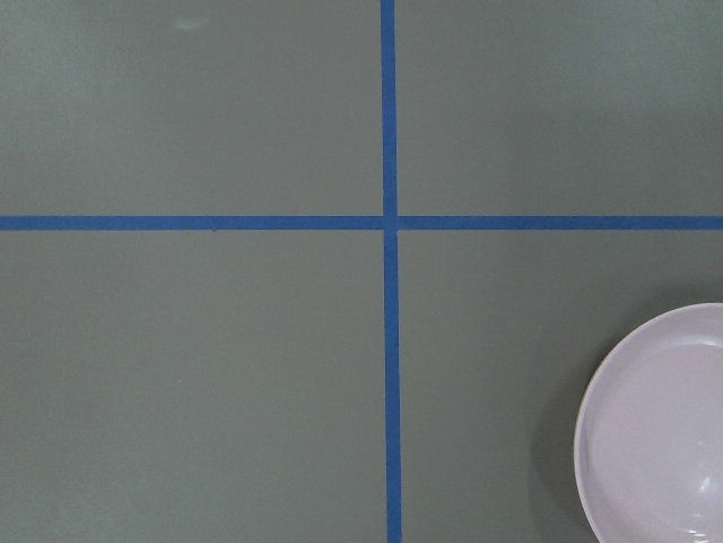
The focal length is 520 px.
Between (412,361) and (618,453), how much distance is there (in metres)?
0.154

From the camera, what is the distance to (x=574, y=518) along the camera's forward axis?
366mm

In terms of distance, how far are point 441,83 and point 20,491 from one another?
410mm

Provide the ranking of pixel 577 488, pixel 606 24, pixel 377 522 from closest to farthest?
pixel 577 488 → pixel 377 522 → pixel 606 24

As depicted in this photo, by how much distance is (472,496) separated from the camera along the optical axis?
0.365 metres

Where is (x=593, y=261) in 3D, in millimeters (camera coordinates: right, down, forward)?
(166, -8, 376)

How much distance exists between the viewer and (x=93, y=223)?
368 millimetres

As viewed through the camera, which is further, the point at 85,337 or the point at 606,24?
the point at 606,24

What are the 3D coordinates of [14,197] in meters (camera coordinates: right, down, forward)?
(-0.245, -0.054, 0.368)

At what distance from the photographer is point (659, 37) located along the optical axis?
38.7 cm

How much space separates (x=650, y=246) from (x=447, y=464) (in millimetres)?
213

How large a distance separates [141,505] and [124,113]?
10.76 inches

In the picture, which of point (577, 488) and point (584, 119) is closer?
point (577, 488)

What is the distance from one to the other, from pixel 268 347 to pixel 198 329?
5.0 centimetres

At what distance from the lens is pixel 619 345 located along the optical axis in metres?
0.342

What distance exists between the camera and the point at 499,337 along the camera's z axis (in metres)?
0.371

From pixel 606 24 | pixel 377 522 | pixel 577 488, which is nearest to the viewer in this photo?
pixel 577 488

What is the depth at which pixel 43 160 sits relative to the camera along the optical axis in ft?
1.214

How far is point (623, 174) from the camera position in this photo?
1.249 feet

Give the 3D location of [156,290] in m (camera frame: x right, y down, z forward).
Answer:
(-0.143, 0.012, 0.367)

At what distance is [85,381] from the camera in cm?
36.2

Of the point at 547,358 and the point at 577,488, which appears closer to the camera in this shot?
the point at 577,488

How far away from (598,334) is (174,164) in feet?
1.064
